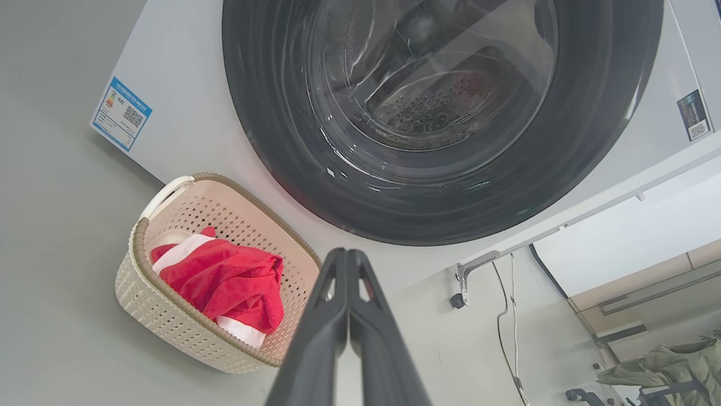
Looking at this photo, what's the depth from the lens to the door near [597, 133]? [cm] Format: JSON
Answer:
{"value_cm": 37.0}
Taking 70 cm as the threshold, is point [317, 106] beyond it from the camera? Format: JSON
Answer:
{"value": false}
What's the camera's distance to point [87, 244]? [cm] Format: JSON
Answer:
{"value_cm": 40.7}
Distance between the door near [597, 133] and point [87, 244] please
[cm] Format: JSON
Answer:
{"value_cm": 62.4}
